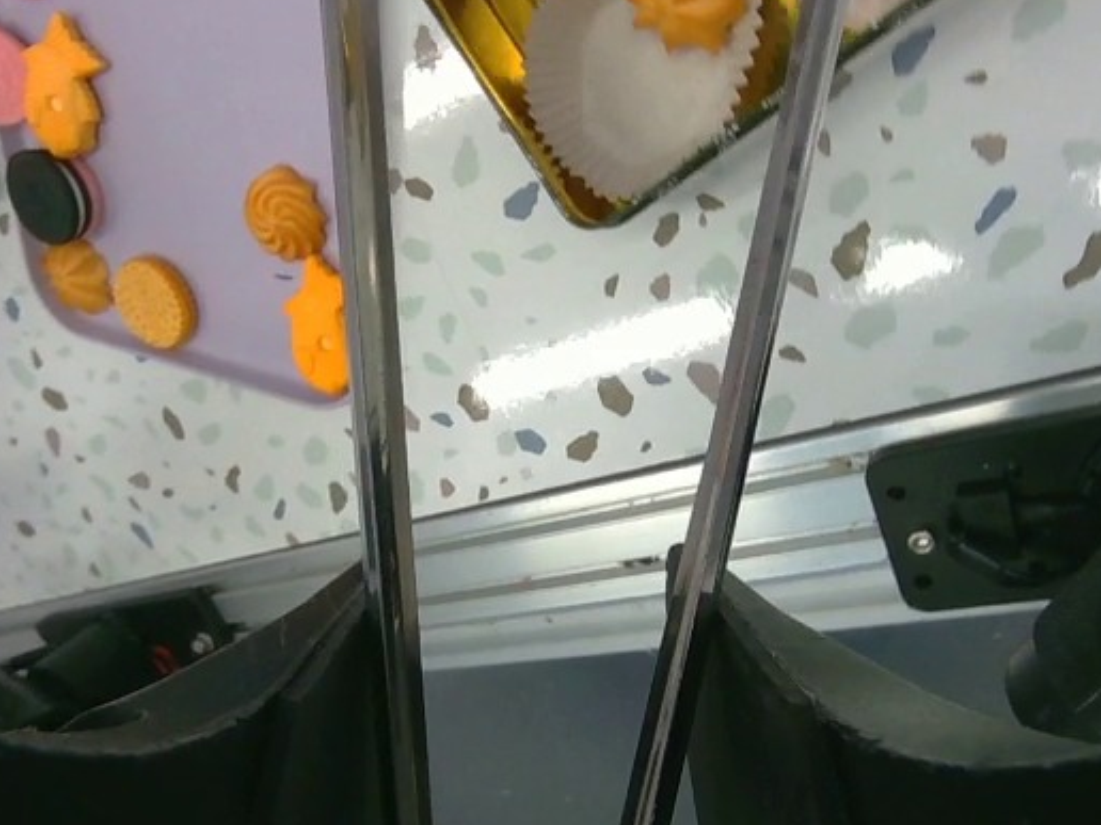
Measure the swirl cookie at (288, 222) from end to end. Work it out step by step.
Real span ≈ 4.1 cm
Opposite edges: (265, 170), (304, 258)
Apparent span = √((304 − 265)² + (258 − 170)²) = 96 px
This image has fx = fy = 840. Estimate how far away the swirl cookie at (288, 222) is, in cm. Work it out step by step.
Distance from the camera = focal length × real span / apparent span = 840 × 4.1 / 96 = 35.9 cm
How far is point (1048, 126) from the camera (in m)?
0.257
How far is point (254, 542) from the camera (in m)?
0.498
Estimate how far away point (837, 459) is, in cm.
33.1
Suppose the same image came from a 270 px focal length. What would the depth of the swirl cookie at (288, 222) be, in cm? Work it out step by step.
Distance from the camera = focal length × real span / apparent span = 270 × 4.1 / 96 = 11.5 cm
